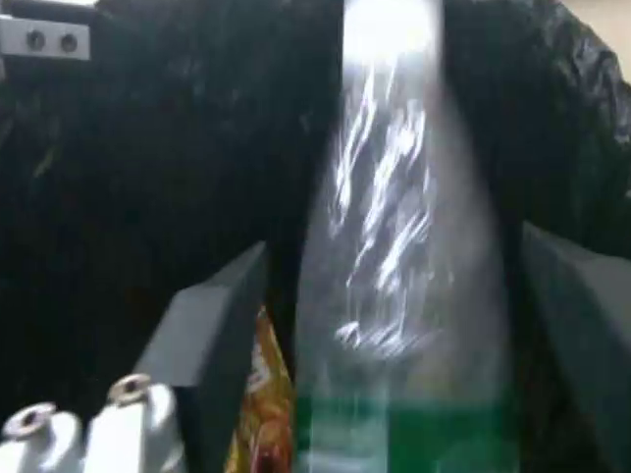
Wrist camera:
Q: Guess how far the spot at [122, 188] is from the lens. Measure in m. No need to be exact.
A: 0.24 m
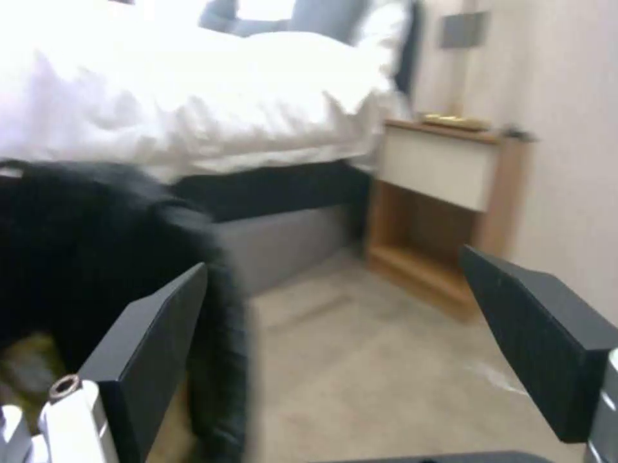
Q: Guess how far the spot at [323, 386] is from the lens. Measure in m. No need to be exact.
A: 0.70 m
